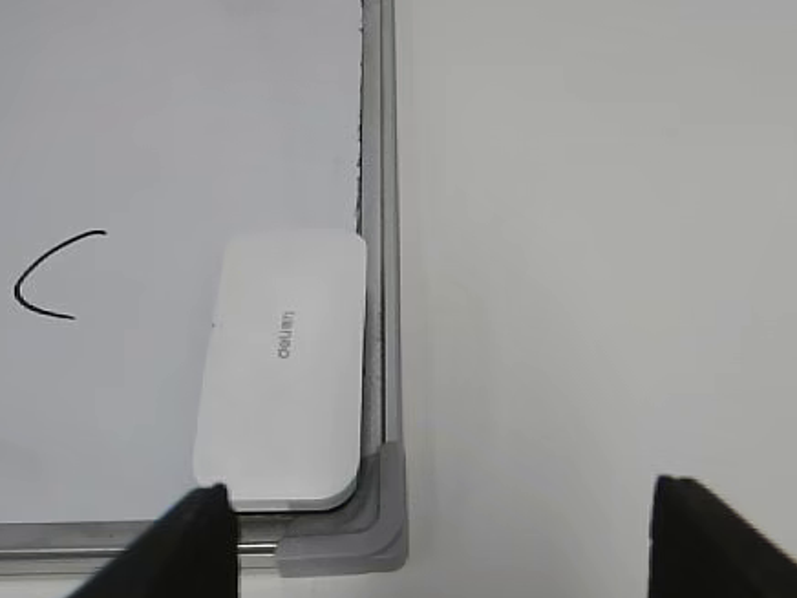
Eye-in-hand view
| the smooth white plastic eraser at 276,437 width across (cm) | 6.1 |
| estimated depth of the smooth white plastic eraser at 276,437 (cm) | 33.4 |
